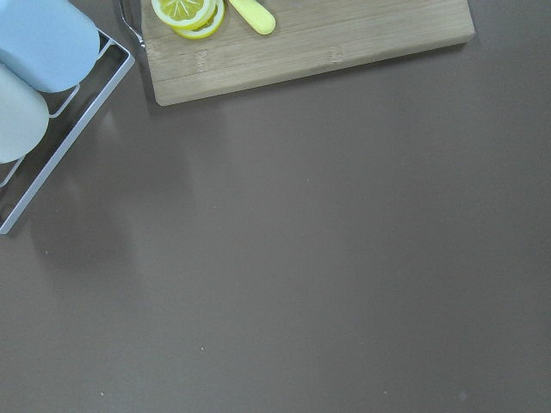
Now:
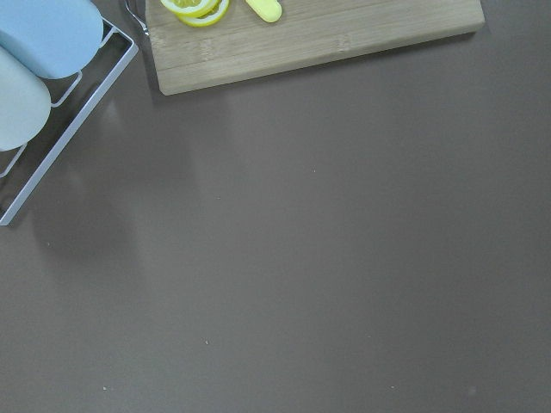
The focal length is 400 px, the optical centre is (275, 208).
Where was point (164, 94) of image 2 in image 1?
[160, 105]
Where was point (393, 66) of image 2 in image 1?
[385, 77]
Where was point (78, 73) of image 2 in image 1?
[76, 86]
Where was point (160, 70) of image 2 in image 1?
[156, 82]
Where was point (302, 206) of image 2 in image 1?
[296, 214]
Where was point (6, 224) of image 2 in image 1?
[6, 233]
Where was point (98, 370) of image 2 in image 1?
[95, 376]
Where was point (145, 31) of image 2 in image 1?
[142, 43]
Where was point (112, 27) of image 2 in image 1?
[109, 39]
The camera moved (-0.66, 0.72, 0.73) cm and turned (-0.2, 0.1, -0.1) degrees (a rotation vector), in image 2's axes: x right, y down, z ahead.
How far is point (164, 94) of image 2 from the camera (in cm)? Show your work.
Same point in image 1: (160, 105)
Lens distortion: small
Corrected for the turn = (160, 105) rotated by (0.2, -0.1, 0.1) degrees = (159, 103)
Disparity in y = 103 − 94 = 9 px, too small to triangulate
Depth by eye ≈ 39.4 cm
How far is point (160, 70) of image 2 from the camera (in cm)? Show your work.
Same point in image 1: (156, 82)
Lens distortion: small
Corrected for the turn = (156, 82) rotated by (0.2, -0.1, 0.1) degrees = (155, 80)
Disparity in y = 80 − 70 = 10 px
Pixels from centre = 80 − 208 = -128 px
Depth = (focal length × move down − pixels from centre × move ahead) ÷ disparity = (400 × 0.72 − (-128) × 0.73) ÷ 10 = (288 − (-93.44)) ÷ 10 = 381.44 ÷ 10 = 38.1 cm
